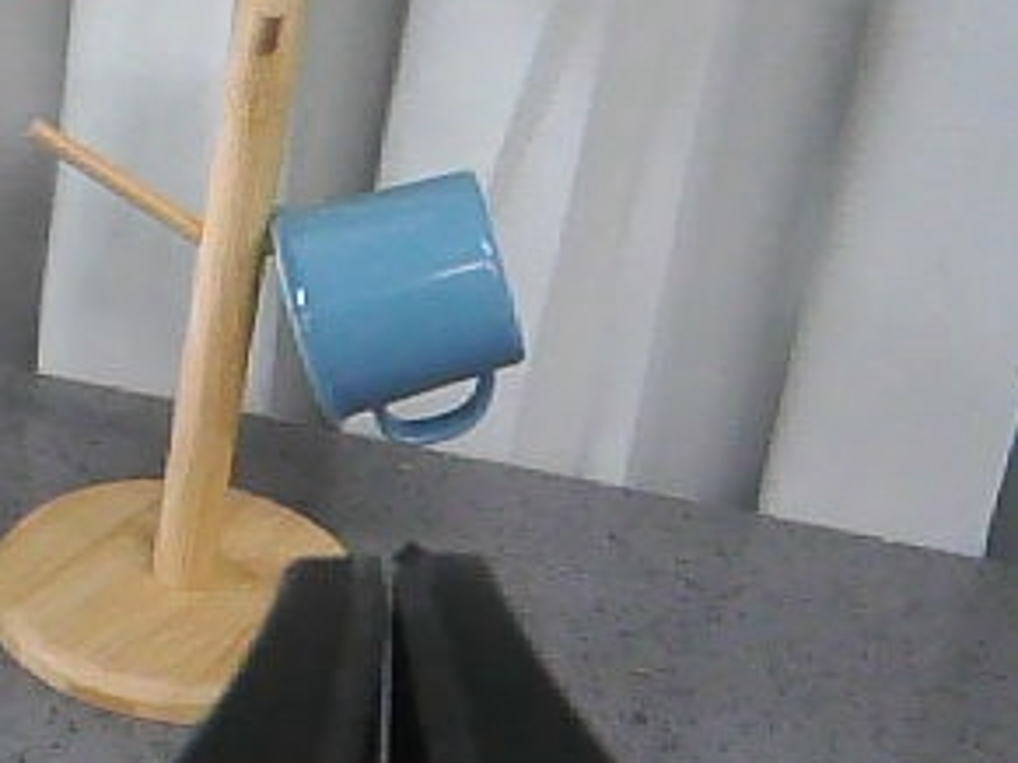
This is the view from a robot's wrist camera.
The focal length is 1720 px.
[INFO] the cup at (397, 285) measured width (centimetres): 6.7
